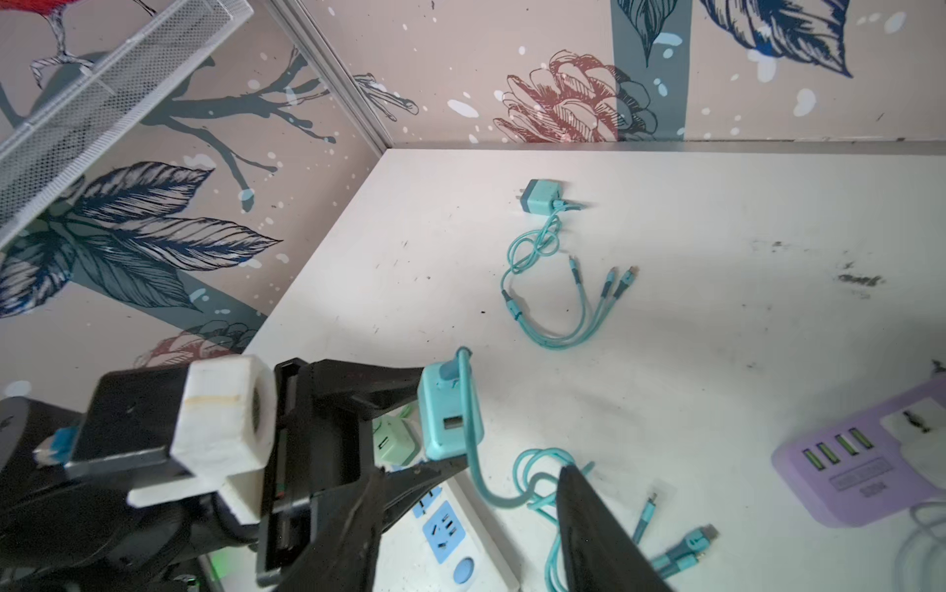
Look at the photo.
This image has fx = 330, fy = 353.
1. Left or right: which way must the jaws travel to line up with the teal plastic charger plug seen at (438, 391)?
Left
2. if the hand moves 5.5 inches straight ahead, does it still fall short of the teal plastic charger plug seen at (438, 391)
Reply YES or NO.
NO
